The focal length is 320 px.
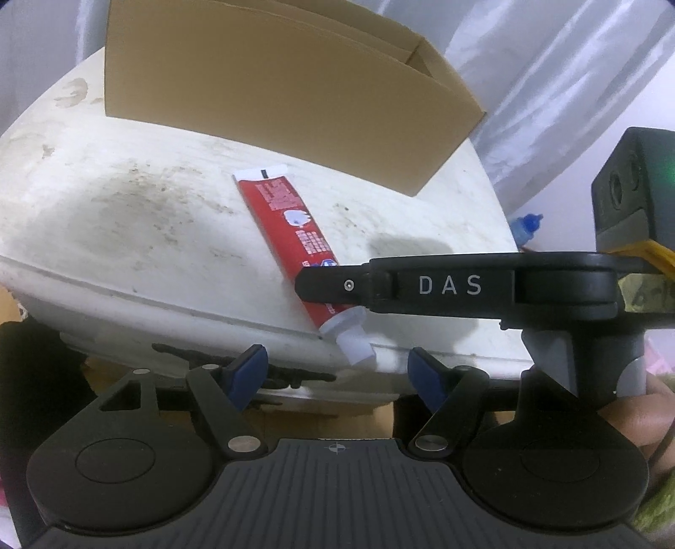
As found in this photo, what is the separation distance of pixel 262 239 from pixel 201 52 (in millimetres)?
118

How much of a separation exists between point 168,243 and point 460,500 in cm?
16.4

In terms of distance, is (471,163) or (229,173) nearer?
(229,173)

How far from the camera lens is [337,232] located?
0.660 ft

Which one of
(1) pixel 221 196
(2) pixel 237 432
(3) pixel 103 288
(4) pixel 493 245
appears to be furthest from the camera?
(4) pixel 493 245

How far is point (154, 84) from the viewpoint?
0.147m

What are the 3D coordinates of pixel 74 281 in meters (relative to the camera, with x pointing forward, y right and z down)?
(0.117, -0.128, -0.002)

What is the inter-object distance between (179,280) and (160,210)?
46 mm

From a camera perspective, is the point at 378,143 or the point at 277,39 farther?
the point at 378,143

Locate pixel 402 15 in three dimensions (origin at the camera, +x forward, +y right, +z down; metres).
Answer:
(0.371, 0.103, -0.433)

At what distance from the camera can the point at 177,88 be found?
0.152 meters

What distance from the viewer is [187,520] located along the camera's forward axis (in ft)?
0.129

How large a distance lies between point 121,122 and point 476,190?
0.349m

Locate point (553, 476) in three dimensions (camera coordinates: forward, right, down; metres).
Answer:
(0.045, 0.043, 0.039)

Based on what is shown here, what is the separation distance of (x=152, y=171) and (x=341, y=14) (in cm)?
28.0

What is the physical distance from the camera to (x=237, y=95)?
0.534 ft

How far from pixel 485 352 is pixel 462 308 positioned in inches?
5.70

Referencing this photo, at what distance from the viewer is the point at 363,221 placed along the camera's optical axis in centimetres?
21.6

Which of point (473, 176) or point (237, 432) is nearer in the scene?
point (237, 432)

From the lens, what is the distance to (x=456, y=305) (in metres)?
0.088

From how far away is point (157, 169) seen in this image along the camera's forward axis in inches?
6.54

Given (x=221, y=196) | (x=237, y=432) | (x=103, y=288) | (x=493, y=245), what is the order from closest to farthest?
(x=237, y=432) < (x=103, y=288) < (x=221, y=196) < (x=493, y=245)

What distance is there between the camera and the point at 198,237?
0.521ft
